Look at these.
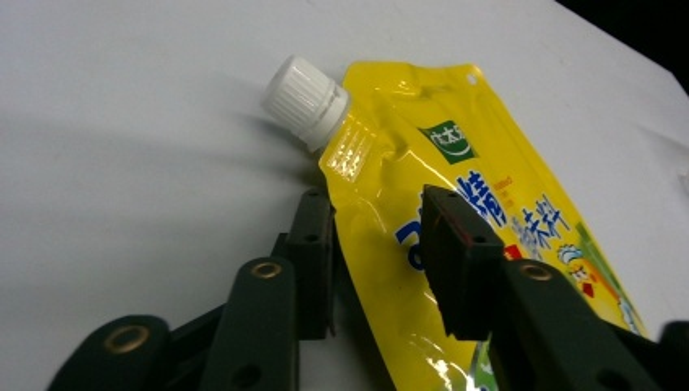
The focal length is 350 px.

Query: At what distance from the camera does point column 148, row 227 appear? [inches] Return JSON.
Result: {"result_in": 3.5}
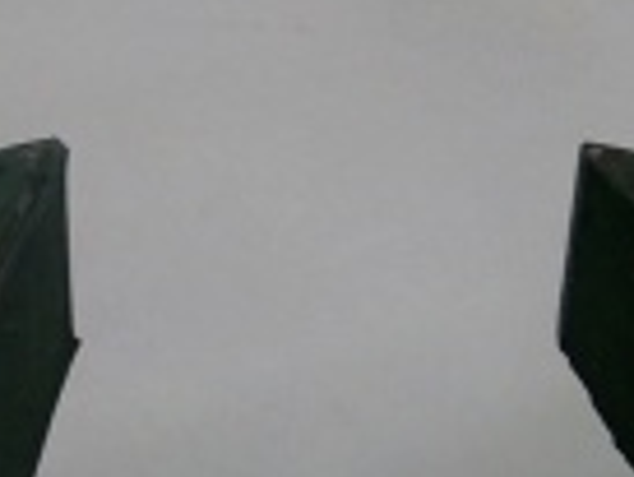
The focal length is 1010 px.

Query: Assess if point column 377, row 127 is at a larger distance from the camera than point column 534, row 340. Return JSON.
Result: {"result": true}
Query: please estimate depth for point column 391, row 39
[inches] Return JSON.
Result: {"result_in": 13.2}
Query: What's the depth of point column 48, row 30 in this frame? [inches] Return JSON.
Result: {"result_in": 12.5}
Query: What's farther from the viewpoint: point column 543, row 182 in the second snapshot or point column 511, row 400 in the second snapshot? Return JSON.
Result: {"result": "point column 543, row 182 in the second snapshot"}
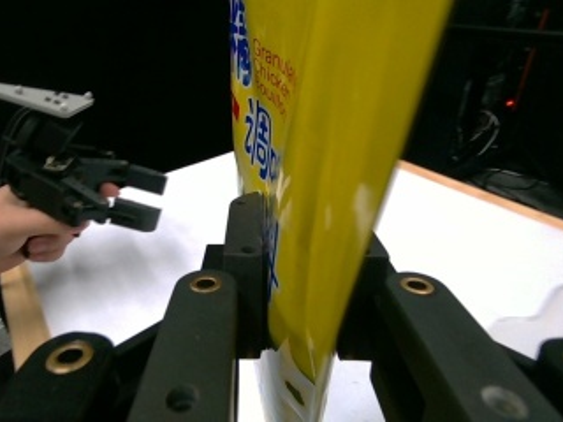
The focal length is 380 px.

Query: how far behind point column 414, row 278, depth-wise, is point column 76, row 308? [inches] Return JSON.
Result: {"result_in": 11.0}
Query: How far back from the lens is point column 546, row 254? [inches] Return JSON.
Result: {"result_in": 16.2}
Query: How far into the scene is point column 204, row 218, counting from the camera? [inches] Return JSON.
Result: {"result_in": 19.2}
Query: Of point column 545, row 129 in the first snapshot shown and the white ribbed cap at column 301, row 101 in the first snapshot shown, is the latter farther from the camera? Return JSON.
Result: {"result": false}
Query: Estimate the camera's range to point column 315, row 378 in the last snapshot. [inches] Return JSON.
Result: {"result_in": 3.0}
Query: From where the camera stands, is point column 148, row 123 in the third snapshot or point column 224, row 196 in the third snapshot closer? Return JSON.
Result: {"result": "point column 224, row 196 in the third snapshot"}
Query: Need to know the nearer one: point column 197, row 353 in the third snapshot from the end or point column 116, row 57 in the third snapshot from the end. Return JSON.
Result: {"result": "point column 197, row 353 in the third snapshot from the end"}
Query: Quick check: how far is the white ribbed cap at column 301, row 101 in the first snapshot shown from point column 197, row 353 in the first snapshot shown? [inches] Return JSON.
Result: {"result_in": 2.4}
